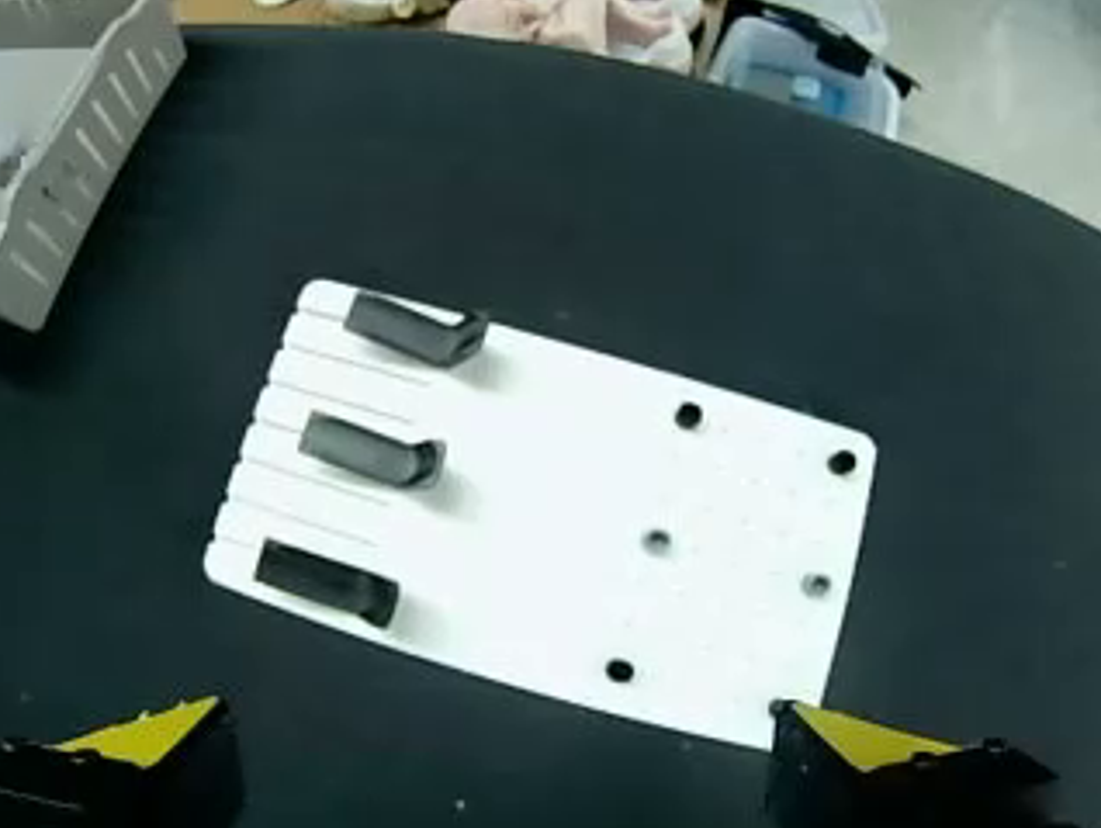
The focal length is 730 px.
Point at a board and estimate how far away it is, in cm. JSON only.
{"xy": [735, 580], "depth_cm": 32.1}
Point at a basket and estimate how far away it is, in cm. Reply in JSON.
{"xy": [8, 95], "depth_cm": 42.0}
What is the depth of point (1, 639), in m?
0.331
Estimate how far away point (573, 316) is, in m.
0.360
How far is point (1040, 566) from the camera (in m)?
0.322
